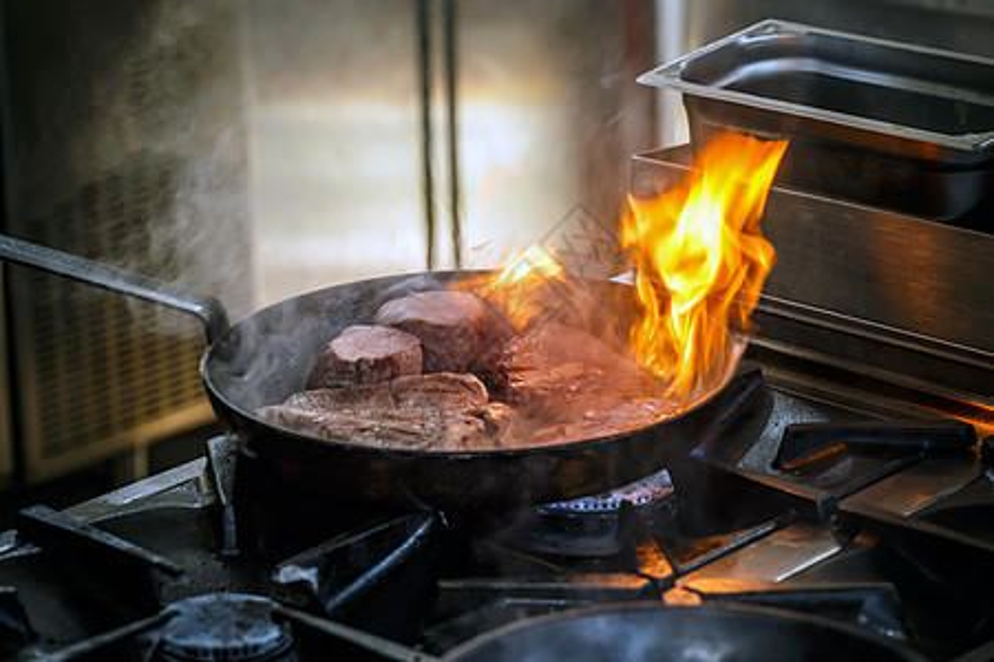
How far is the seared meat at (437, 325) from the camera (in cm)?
133.2
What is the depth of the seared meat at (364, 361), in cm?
129.9
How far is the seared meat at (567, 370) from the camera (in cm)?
132.1
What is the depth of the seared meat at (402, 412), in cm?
124.4
